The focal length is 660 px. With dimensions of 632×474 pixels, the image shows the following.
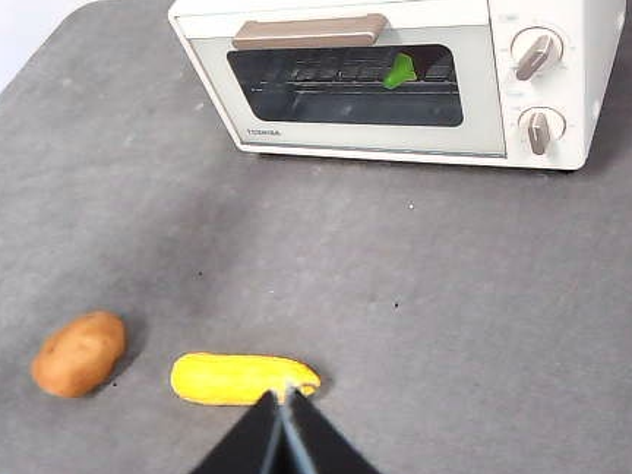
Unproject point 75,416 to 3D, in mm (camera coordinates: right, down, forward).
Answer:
(-228, 170, 608)

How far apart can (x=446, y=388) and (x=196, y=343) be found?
0.793 ft

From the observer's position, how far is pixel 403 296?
1.924ft

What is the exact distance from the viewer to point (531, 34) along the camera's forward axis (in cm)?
49.8

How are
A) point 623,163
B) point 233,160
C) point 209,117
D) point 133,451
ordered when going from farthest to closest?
point 209,117, point 233,160, point 623,163, point 133,451

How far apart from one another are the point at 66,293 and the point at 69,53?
0.519 meters

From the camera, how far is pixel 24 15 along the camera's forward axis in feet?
4.052

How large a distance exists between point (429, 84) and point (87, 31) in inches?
29.08

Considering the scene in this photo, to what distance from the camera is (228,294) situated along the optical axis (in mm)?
649

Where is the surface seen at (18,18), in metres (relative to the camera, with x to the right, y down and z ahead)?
(-0.556, -0.408, 1.242)

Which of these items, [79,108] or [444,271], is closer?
[444,271]

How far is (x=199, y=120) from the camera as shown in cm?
84.9

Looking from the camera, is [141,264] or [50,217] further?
[50,217]

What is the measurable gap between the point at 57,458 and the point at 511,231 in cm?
45.8

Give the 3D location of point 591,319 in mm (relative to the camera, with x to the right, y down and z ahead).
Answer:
(213, 65, 521)

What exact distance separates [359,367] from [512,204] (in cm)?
21.0

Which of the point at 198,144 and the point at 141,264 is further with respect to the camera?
the point at 198,144

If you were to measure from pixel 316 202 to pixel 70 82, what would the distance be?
1.752 feet

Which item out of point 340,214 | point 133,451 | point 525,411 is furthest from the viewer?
point 340,214

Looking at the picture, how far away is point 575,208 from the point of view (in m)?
0.592

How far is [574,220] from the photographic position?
0.585m

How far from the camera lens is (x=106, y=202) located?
801 mm

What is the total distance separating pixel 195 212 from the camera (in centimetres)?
74.0
